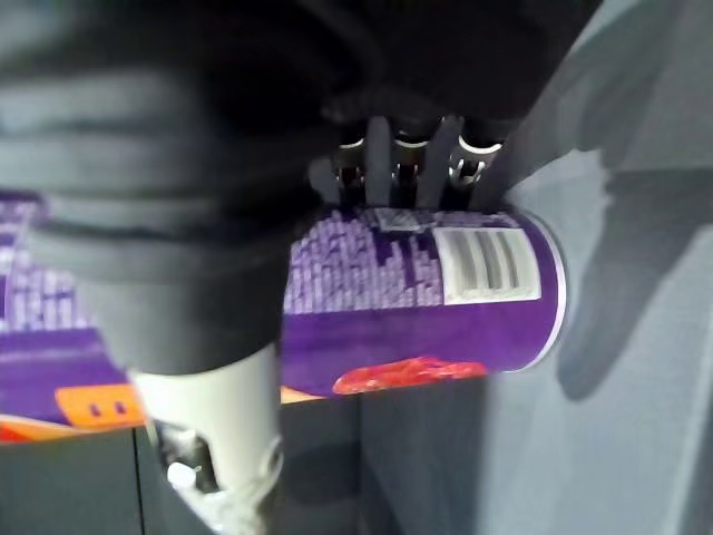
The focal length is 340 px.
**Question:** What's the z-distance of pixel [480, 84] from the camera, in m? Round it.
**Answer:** approx. 0.07 metres

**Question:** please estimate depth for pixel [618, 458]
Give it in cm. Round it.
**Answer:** approx. 12 centimetres

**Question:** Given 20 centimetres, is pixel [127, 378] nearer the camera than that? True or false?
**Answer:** true

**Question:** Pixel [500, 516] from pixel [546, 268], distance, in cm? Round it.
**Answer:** approx. 14 centimetres

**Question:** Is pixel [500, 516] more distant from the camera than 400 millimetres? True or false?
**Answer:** false

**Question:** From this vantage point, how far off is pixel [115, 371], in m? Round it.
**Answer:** approx. 0.09 metres

